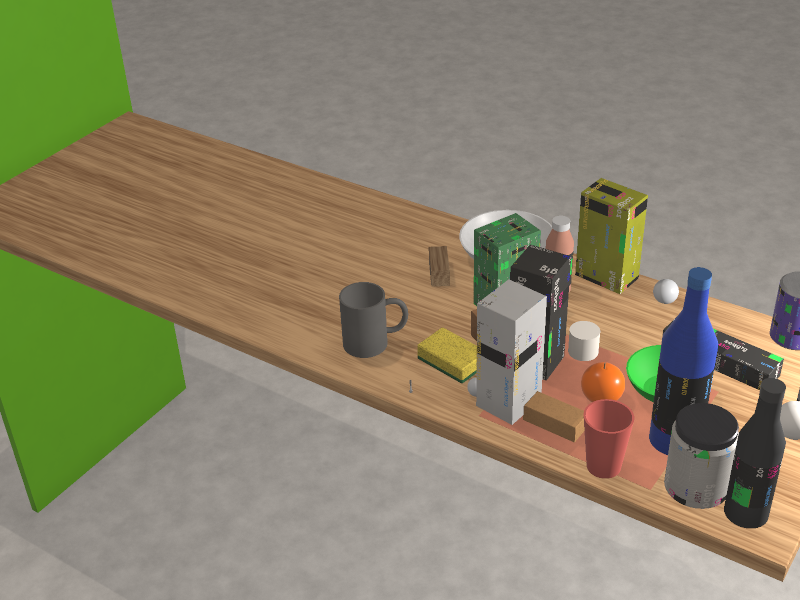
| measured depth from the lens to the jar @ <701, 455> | 5ft |
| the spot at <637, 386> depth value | 6ft |
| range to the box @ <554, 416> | 6ft |
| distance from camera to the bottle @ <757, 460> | 5ft |
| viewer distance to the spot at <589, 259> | 7ft |
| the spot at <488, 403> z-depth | 6ft |
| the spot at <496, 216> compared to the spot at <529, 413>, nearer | the spot at <529, 413> |
